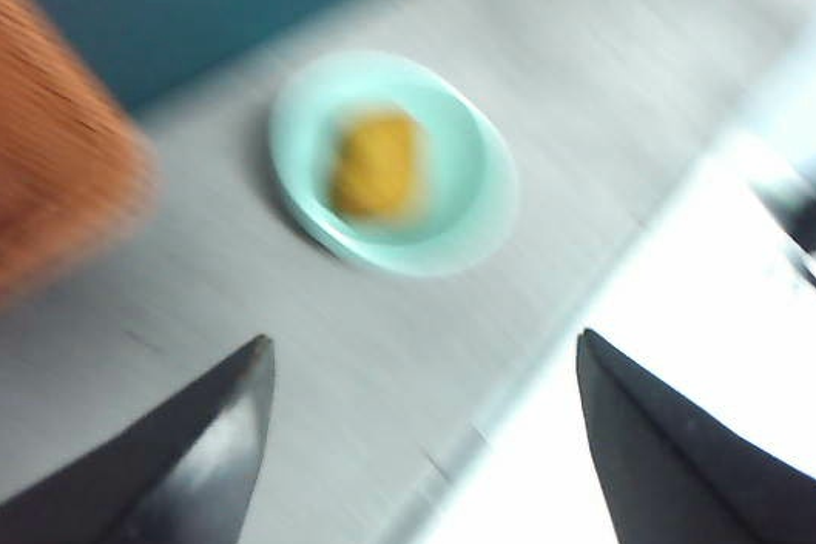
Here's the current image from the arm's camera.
Is the wicker basket seen at (34, 156) further left than the gripper is?
(A) Yes
(B) No
Answer: (A)
Suppose you drive the end effector forward by 10 centimetres. Would you still come up short of the wicker basket seen at (34, 156)?
(A) No
(B) Yes
Answer: (B)
